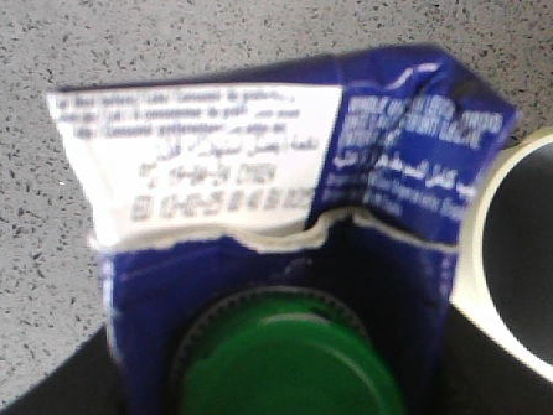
When pixel <289, 410> and pixel <14, 119> are compared by camera distance, the farther is pixel <14, 119>.
Pixel <267, 35> sits 0.297 meters from the camera.
For pixel <94, 304> versus pixel <190, 235>, the deeper object is pixel <94, 304>.
Pixel <184, 73> appears at a camera distance of 0.290 meters.
As the crow flies, pixel <94, 304> to pixel <14, 119> is 0.090 meters.
The distance between the camera and pixel <482, 71> comes out to 0.310 meters.
As the crow flies, pixel <482, 71> to pixel <289, 410> is 0.271 meters.
